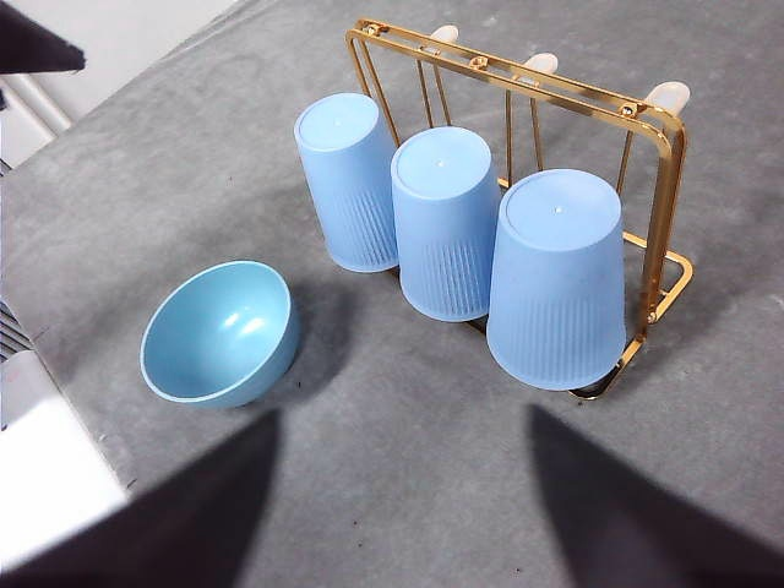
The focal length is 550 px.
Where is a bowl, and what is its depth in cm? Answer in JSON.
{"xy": [219, 333], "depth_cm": 45.3}
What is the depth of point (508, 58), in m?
0.575
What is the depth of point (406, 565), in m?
0.329
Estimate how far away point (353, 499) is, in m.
0.361
